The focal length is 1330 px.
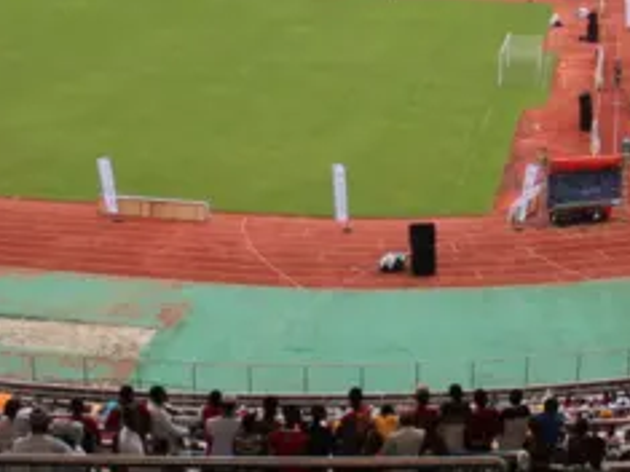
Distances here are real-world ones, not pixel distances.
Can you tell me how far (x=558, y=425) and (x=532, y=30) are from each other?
4366 cm

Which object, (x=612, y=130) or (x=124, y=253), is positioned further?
(x=612, y=130)

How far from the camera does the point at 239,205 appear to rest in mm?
34196

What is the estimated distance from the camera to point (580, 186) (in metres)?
32.7

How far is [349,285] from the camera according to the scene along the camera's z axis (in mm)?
29283

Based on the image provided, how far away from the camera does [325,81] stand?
47183 millimetres

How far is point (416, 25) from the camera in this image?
57942mm

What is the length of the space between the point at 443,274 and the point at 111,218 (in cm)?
880

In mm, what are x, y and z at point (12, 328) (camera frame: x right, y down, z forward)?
(-5969, 1792, 27247)

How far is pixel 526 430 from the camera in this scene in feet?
48.0

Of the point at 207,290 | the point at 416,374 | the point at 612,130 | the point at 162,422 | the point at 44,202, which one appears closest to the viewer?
the point at 162,422

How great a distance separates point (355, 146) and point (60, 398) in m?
18.6

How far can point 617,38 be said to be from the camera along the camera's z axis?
54.3 m

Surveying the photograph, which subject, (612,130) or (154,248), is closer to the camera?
(154,248)

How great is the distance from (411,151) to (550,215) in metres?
6.98

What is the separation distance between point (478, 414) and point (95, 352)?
13.1 m

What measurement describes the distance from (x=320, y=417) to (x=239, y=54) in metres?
38.1

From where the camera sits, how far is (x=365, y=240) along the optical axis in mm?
31691

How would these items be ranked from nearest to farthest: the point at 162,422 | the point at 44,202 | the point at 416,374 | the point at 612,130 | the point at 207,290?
the point at 162,422 < the point at 416,374 < the point at 207,290 < the point at 44,202 < the point at 612,130

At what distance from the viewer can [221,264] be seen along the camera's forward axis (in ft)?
100

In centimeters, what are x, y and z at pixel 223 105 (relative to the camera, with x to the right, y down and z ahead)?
(-298, -428, 4394)

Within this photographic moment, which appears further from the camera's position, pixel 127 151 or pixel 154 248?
pixel 127 151

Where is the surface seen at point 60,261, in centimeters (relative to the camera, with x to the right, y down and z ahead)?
(-574, 54, 3091)
